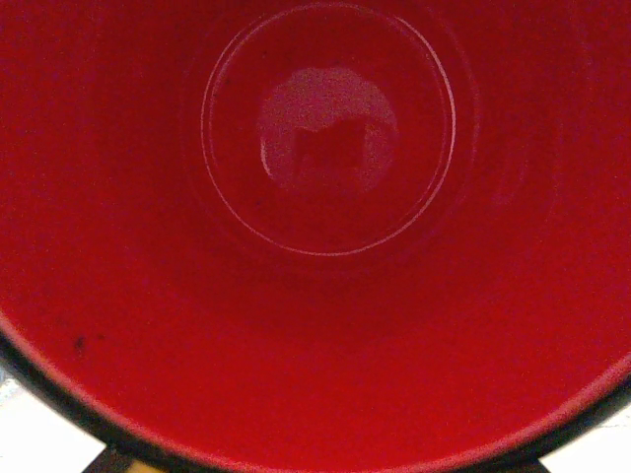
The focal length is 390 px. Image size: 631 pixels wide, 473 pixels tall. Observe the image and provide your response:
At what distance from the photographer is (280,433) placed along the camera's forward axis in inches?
2.43

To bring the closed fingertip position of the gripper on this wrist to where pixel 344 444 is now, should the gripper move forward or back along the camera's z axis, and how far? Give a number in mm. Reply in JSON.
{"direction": "back", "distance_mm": 34}

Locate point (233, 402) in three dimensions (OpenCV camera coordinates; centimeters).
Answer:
(-1.3, 2.6, 6.3)

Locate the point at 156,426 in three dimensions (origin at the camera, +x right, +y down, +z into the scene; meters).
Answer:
(-0.022, 0.026, 0.053)

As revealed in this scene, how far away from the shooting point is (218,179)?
0.115 metres

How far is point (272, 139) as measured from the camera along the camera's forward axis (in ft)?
0.391

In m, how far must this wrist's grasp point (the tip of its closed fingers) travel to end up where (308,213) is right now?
0.053

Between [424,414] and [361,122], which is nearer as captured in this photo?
[424,414]

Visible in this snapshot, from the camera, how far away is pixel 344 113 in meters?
0.120

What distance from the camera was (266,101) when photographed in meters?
0.117

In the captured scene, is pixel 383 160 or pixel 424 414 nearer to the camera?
pixel 424 414

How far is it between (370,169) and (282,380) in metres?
0.074

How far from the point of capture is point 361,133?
12.0cm

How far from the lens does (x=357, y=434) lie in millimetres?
63

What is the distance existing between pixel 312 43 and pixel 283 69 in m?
0.011

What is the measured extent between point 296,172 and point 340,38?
42 millimetres

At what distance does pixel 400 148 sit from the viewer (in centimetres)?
12.0

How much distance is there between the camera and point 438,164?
4.74 inches

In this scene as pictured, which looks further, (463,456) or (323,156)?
(323,156)

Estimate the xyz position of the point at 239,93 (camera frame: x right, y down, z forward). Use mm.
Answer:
(-23, -44, 115)

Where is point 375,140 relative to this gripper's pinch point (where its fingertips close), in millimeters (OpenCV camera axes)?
(18, -67, 27)

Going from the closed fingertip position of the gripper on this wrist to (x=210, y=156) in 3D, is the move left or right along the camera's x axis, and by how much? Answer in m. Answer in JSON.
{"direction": "left", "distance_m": 0.031}

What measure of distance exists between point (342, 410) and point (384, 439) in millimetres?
11
